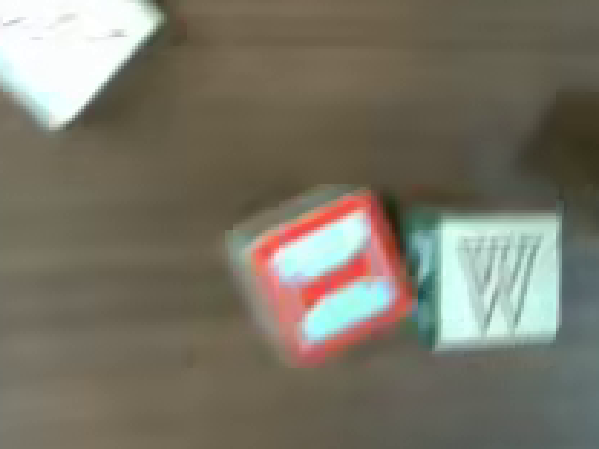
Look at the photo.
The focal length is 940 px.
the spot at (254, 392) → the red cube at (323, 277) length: 46 millimeters
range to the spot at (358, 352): 246 millimeters
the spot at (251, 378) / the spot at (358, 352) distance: 29 millimeters
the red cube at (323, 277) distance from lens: 212 millimeters
